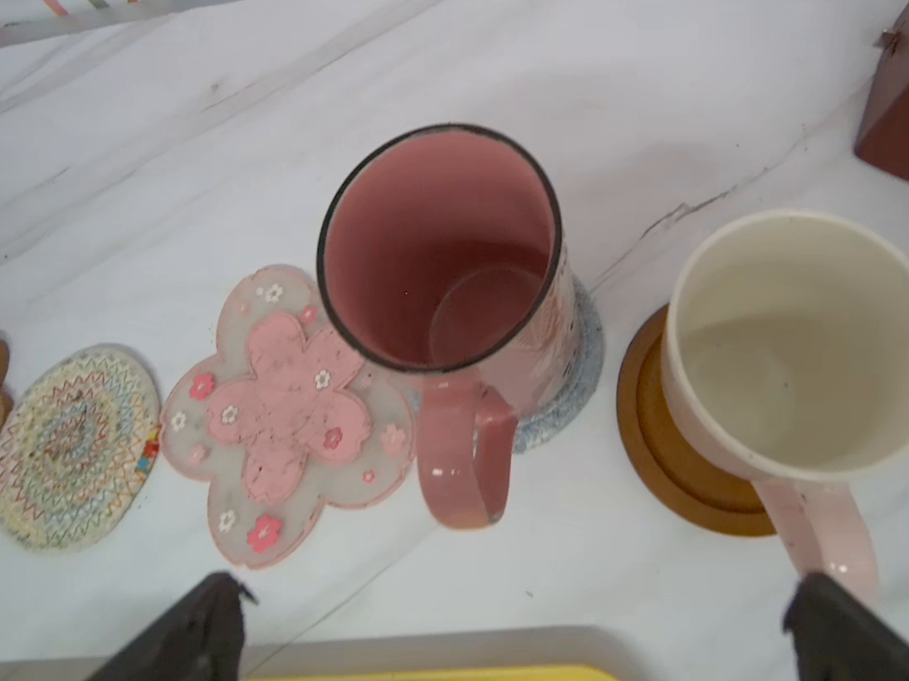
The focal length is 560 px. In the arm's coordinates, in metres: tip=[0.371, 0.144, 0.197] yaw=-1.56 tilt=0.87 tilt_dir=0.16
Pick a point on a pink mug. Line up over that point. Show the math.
Pink mug: pixel (489, 364)
Where the gripper would land: (572, 559)
Error right in the image ≈ -0.015 m
Error up in the image ≈ 0.057 m
Image right, in the arm's axes = (cos(yaw), sin(yaw)) = (cos(-1.56), sin(-1.56)) = (0.011, -1.000)
Image up, in the arm's axes = (-sin(yaw), cos(yaw)) = (1.000, 0.011)
Move = error right · image right + error up · image up = -0.015 · (0.011, -1.000) + 0.057 · (1.000, 0.011) = (0.057, 0.016) m
Goal = tip + move = (0.371, 0.144) + (0.057, 0.016) = (0.428, 0.160) m
Length of the move = √(0.057² + 0.016²) = 0.059 m
Lined up before moving (within 0.02 m)? 0.059 ≥ 0.02, so no
